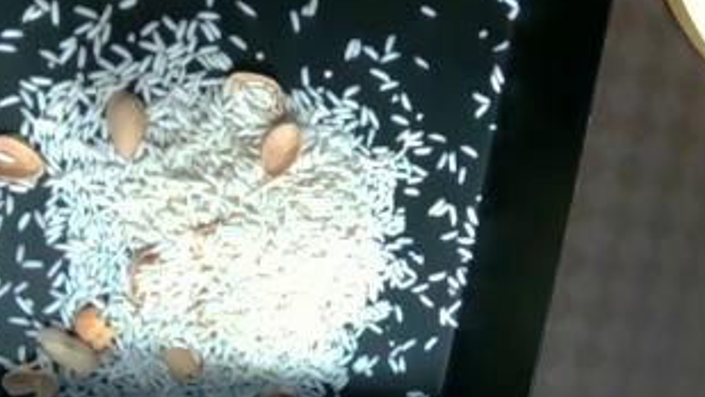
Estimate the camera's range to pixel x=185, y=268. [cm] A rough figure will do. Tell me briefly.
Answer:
The camera is separated from pixel x=185, y=268 by 24 centimeters.
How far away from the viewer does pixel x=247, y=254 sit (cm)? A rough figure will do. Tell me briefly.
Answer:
Measured from the camera, pixel x=247, y=254 is 24 centimeters away.
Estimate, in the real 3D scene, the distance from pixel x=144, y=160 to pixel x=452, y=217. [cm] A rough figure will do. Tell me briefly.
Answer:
In the real scene, pixel x=144, y=160 and pixel x=452, y=217 are separated by 11 centimeters, point to point.
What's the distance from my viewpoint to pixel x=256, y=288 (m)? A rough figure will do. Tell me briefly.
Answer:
The camera sees pixel x=256, y=288 at a depth of 0.24 meters.
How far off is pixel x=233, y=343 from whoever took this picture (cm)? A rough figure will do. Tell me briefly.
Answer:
Pixel x=233, y=343 lies at roughly 24 centimeters from the camera.
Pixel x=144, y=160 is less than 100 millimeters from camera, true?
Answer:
no
